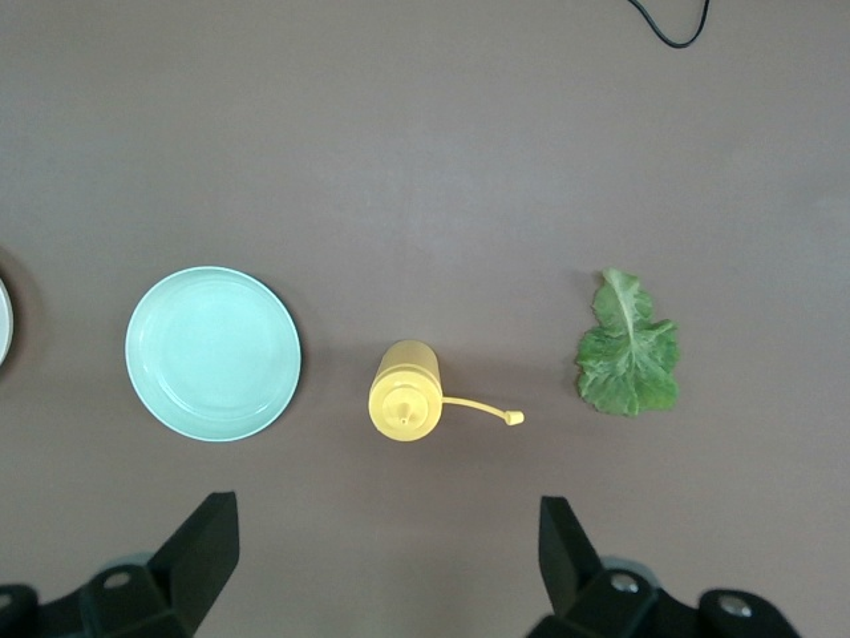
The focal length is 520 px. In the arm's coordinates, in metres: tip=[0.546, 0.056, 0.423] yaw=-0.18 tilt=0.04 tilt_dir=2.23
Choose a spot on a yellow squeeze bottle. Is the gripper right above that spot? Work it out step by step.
Yellow squeeze bottle: pixel (405, 395)
Going straight down, the gripper lands at: (427, 340)
Gap right in the picture ≈ -0.014 m
Gap up in the picture ≈ -0.024 m
Picture right, in the arm's axes = (cos(yaw), sin(yaw)) = (cos(-0.18), sin(-0.18)) = (0.984, -0.179)
Picture up, in the arm's axes = (-sin(yaw), cos(yaw)) = (0.179, 0.984)
Move = gap right × picture right + gap up × picture up = -0.014 × (0.984, -0.179) + (-0.024) × (0.179, 0.984) = (-0.018, -0.021) m
Goal = tip + move = (0.546, 0.056) + (-0.018, -0.021) = (0.528, 0.035) m
Length of the move = √((-0.018)² + (-0.021)²) = 0.028 m
Lined up (within 0.02 m)? 0.028 ≥ 0.02, so no
